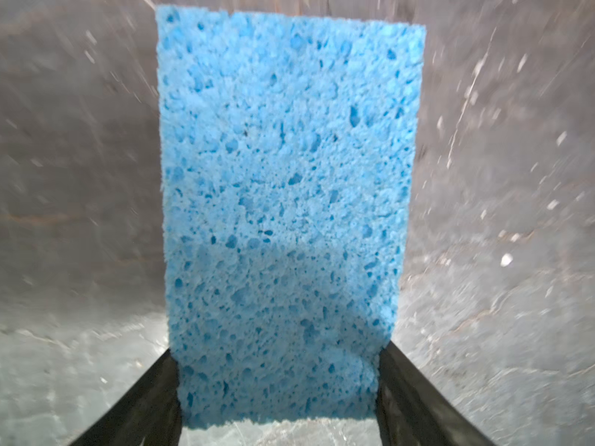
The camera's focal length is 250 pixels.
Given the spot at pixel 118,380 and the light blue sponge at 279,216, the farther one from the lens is the spot at pixel 118,380.
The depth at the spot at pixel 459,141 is 182 mm.
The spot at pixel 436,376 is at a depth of 186 mm.
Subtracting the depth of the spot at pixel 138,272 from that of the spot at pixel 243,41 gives -78 mm.
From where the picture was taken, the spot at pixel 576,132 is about 205 mm away.
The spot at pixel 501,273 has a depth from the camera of 194 mm.
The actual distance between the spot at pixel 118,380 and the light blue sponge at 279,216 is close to 150 mm.
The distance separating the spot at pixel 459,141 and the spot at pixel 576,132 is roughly 104 mm.
